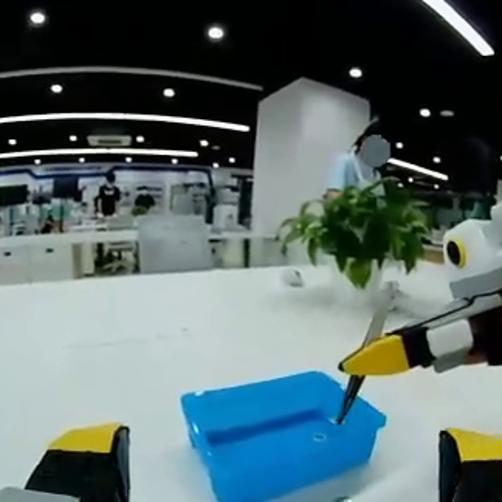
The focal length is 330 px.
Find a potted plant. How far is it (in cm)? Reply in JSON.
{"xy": [367, 226], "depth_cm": 73.3}
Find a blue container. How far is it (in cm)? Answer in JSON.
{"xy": [267, 439], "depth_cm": 31.0}
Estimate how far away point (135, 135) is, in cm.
450.4
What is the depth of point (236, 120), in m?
4.629
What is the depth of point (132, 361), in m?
0.455
